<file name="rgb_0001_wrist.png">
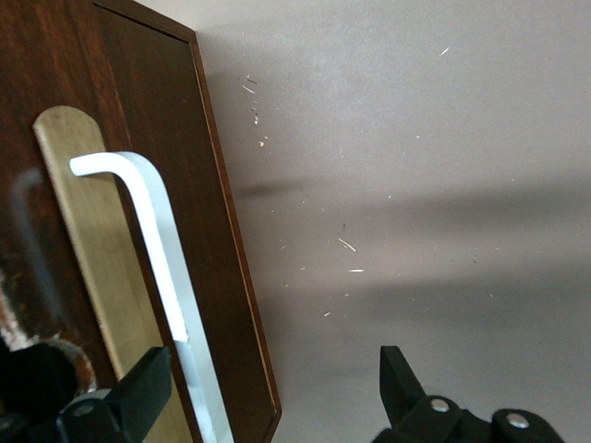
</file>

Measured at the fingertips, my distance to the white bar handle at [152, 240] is 7.7 centimeters.
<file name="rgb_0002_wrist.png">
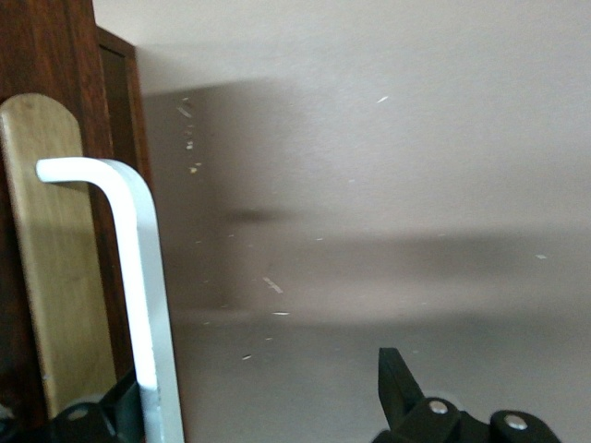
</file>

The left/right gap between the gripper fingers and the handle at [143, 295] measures 3.9 centimeters to the left.
